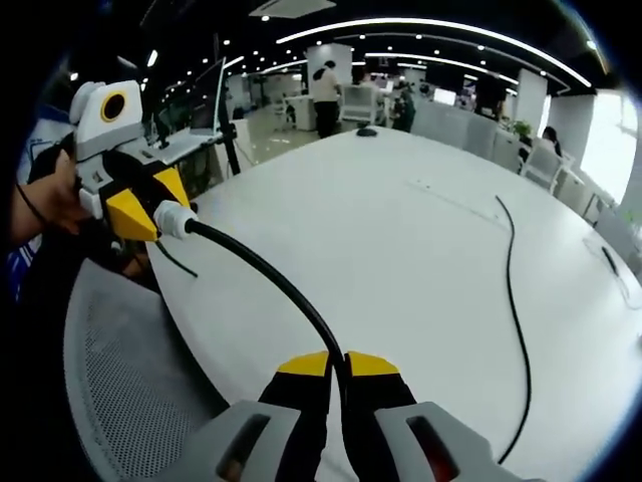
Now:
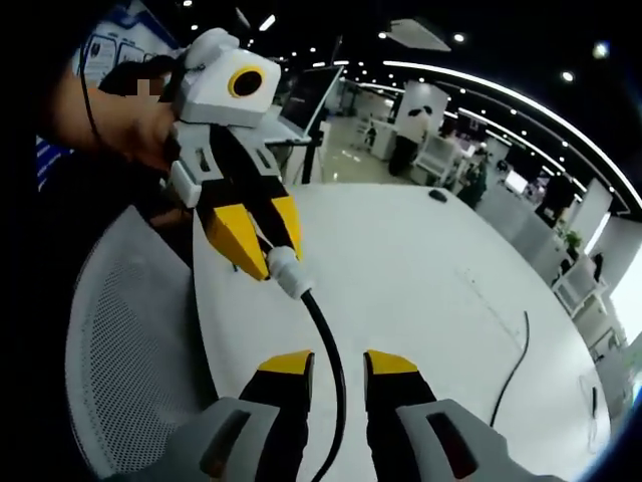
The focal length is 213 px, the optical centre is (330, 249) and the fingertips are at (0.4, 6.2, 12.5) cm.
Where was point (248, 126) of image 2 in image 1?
[131, 139]
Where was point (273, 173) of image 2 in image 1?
[156, 159]
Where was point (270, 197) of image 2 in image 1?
[152, 175]
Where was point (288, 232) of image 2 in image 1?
[171, 192]
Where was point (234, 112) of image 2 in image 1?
[114, 134]
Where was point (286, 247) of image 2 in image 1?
[166, 201]
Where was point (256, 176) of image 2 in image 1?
[139, 167]
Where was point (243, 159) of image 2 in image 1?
[127, 160]
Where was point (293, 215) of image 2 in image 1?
[176, 179]
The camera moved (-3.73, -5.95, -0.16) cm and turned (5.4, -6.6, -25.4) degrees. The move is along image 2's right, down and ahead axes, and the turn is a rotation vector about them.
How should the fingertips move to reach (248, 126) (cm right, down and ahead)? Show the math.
Same point in image 1: (131, 139)
Lens distortion: too large to triangulate
Estimated depth ≈ 15.8 cm
Right of the camera ≈ -7.4 cm
Down from the camera ≈ -11.1 cm
Offset = (right, down, depth) − fingertips = (-7.4, -11.1, 15.8) − (0.4, 6.2, 12.5) = (-7.8, -17.3, 3.3) cm
Is that point where the fingertips would close? no
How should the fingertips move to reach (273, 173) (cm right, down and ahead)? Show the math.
Same point in image 1: (156, 159)
Lens distortion: too large to triangulate
Estimated depth ≈ 15.4 cm
Right of the camera ≈ -4.4 cm
Down from the camera ≈ -5.9 cm
Offset = (right, down, depth) − fingertips = (-4.4, -5.9, 15.4) − (0.4, 6.2, 12.5) = (-4.8, -12.1, 2.9) cm
Is that point where the fingertips would close? no
